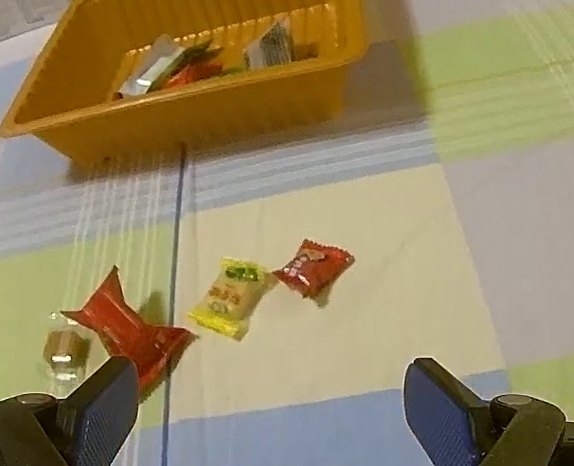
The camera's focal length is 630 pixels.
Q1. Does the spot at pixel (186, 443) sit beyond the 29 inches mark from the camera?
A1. no

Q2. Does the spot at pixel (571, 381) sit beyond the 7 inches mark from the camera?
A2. yes

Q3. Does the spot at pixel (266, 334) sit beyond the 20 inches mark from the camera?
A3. no

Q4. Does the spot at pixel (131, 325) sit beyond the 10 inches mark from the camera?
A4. yes

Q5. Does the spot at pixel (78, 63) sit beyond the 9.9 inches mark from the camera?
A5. yes

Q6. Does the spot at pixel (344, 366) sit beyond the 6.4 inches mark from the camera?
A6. yes

